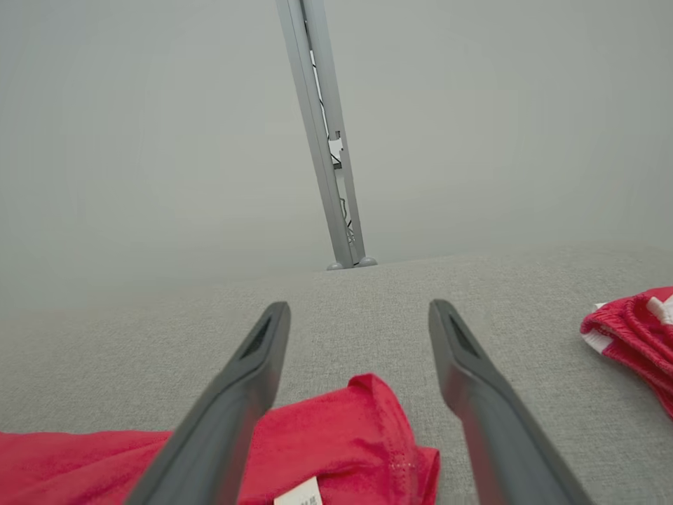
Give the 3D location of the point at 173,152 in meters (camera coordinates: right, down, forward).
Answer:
(-0.324, -0.198, 0.718)

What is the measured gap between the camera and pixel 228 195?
0.740m

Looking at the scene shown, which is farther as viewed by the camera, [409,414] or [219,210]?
[219,210]

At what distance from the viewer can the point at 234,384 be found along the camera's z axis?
7.6cm

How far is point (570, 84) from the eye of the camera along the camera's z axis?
1.908 ft

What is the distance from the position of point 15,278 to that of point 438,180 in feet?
3.445

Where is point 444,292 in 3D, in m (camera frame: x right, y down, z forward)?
(0.111, 0.041, 0.351)

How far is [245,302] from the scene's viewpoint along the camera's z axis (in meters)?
0.411

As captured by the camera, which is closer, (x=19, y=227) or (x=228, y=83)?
(x=228, y=83)

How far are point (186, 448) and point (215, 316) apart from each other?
35.1cm

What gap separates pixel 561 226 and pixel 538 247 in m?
0.333

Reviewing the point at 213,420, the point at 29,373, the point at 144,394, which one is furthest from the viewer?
the point at 29,373

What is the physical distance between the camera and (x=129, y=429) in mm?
257

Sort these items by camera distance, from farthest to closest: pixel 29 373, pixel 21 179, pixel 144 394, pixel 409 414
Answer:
pixel 21 179 → pixel 29 373 → pixel 144 394 → pixel 409 414

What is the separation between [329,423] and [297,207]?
571 mm

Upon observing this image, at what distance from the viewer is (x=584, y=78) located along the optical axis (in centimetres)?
57.4

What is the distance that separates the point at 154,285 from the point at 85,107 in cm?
39.0

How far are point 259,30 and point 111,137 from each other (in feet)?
1.199

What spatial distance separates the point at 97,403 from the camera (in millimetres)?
293

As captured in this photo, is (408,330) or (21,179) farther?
(21,179)

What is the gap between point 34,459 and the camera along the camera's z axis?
0.745 ft

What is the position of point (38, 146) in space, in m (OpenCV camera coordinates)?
(-0.617, -0.218, 0.743)

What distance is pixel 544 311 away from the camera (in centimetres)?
29.3
